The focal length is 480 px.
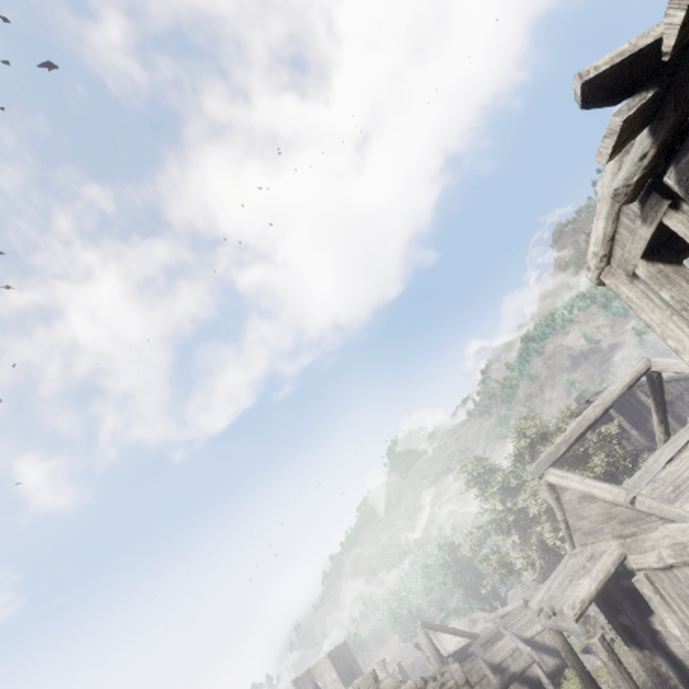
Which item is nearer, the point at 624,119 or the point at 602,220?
the point at 624,119

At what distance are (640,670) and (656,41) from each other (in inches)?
988

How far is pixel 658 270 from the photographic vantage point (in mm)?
6125

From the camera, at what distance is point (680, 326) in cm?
627

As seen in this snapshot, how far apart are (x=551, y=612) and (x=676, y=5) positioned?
15510mm

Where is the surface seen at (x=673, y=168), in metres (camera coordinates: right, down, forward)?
(3.42, -1.82, 4.95)

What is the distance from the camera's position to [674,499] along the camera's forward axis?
981cm

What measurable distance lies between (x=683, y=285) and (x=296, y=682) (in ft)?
223

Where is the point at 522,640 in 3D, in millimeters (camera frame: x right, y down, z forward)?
(10312, 17037, 26951)

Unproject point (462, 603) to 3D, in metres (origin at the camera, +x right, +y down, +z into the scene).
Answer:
(11.01, 24.05, 43.62)

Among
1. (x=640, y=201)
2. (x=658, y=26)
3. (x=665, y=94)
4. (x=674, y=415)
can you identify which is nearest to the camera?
(x=658, y=26)

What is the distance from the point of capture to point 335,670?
187ft

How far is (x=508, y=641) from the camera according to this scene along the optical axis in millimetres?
27126

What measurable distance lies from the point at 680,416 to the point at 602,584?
2634cm

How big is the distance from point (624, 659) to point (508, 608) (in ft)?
42.9

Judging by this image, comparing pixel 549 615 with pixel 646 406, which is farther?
pixel 646 406

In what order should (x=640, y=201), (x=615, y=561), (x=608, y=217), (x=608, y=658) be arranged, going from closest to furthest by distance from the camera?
(x=640, y=201) → (x=608, y=217) → (x=608, y=658) → (x=615, y=561)

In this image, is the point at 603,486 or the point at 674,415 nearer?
the point at 603,486

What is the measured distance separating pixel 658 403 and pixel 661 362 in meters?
1.87

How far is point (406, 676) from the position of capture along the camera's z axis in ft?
186

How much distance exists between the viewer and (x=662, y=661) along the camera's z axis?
43.1 ft

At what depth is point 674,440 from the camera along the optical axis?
11207 mm

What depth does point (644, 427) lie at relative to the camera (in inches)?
1294
